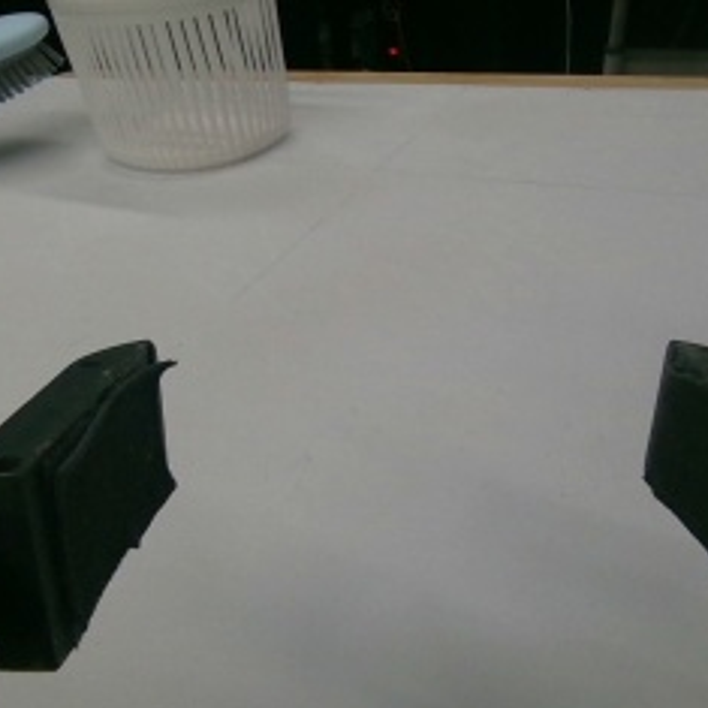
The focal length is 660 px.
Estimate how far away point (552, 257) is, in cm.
26.1
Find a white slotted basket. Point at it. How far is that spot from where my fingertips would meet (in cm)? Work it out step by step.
Where the fingertips would meet: at (405, 399), depth ≈ 11.2 cm
White slotted basket: at (176, 58), depth ≈ 33.7 cm
Forward = object depth - fingertip depth = 33.7 - 11.2 = 22.5 cm
Right of the fingertips ≈ -10.1 cm
Down from the fingertips ≈ -16.3 cm
Distance = sqrt(forward^2 + right^2 + down^2) = sqrt(22.5^2 + (-10.1)^2 + (-16.3)^2) = 29.6 cm
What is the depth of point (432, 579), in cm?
15.5
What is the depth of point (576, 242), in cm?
26.7
